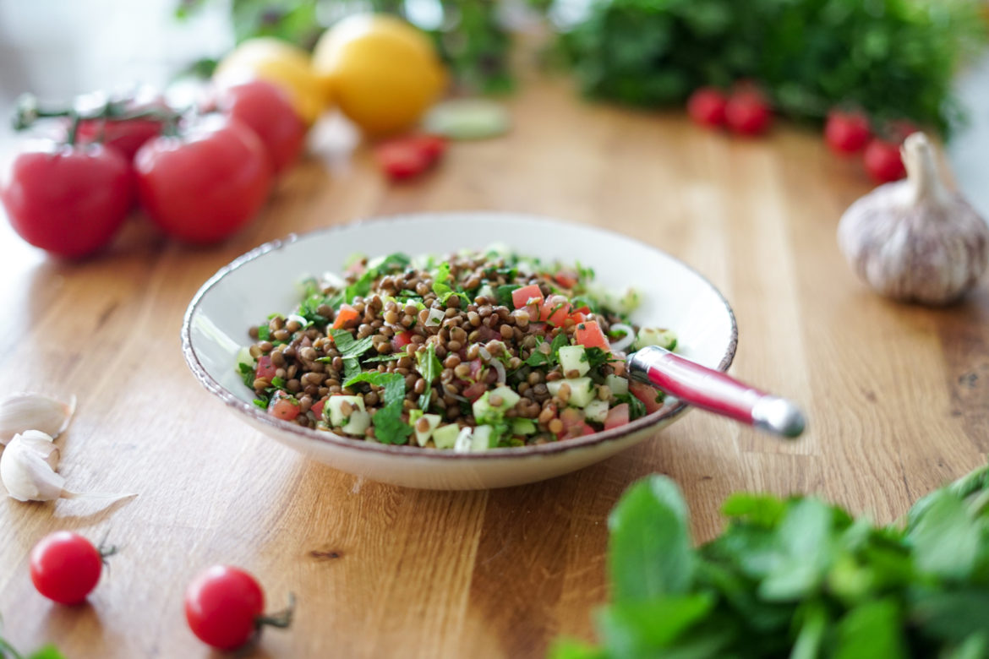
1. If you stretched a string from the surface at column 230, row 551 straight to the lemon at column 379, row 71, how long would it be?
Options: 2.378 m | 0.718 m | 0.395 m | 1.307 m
0.395 m
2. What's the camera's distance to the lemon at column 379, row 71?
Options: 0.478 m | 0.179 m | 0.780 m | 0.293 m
0.780 m
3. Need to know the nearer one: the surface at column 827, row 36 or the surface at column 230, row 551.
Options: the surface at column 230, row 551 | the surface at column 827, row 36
the surface at column 230, row 551
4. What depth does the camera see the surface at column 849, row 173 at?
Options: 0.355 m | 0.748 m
0.748 m
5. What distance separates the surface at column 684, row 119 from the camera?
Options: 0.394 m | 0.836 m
0.836 m
